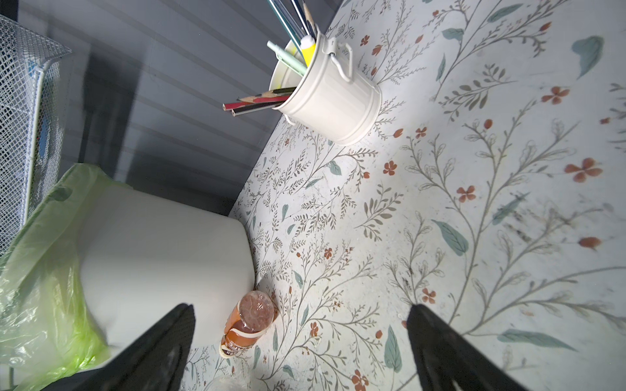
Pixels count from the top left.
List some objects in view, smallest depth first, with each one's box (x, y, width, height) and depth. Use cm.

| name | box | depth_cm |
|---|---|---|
| yellow highlighter | [301, 35, 15, 32] | 21.6 |
| pencil | [231, 102, 52, 14] | 23.8 |
| white metal bucket | [269, 33, 112, 113] | 24.7 |
| light green marker | [267, 41, 40, 36] | 27.4 |
| white trash bin | [78, 186, 177, 172] | 31.0 |
| orange bottle | [219, 291, 56, 67] | 31.7 |

